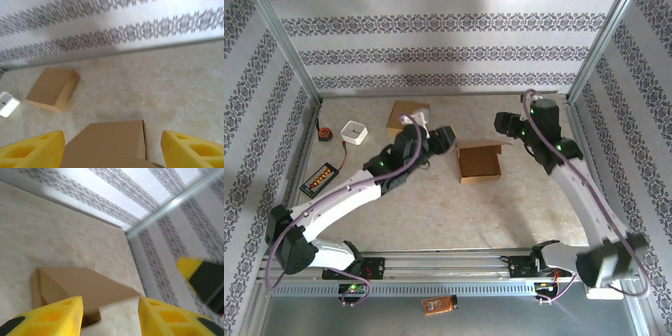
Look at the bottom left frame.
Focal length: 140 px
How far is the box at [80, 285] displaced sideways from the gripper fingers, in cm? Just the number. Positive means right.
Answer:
-5.7
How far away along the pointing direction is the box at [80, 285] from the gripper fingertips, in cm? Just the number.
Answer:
13.8
